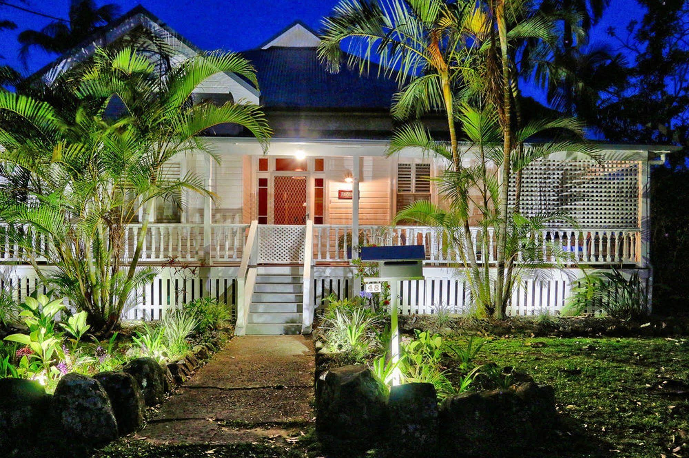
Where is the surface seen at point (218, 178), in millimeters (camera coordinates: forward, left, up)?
(13102, 3207, 1271)

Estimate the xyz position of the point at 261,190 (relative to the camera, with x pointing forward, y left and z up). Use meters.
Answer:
(13.49, 2.17, 1.01)

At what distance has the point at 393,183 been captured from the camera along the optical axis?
43.6 feet

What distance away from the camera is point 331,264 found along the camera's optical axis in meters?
10.9

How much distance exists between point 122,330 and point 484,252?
19.9ft

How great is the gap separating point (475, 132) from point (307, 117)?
5.51 m

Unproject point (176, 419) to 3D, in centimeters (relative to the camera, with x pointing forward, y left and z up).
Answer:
(483, 157, -178)

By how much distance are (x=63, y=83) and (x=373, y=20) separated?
4.80m

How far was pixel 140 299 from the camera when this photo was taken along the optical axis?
10.1m

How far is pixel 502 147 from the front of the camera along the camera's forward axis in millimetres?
9227

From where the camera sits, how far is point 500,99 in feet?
26.5

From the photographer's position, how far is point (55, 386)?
4.96 metres

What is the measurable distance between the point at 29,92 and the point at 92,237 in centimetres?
219

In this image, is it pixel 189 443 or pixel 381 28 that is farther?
pixel 381 28

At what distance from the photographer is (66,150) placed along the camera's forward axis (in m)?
7.08

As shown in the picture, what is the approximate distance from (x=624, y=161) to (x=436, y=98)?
14.6 feet

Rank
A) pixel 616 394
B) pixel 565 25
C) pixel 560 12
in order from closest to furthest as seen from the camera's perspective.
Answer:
pixel 616 394, pixel 560 12, pixel 565 25

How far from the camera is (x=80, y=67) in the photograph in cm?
864

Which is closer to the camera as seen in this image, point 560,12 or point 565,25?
point 560,12

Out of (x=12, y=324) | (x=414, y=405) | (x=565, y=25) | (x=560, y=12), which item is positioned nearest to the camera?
(x=414, y=405)

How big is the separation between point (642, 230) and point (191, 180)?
887cm

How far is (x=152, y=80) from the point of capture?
7.83 m

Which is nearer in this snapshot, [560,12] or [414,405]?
[414,405]
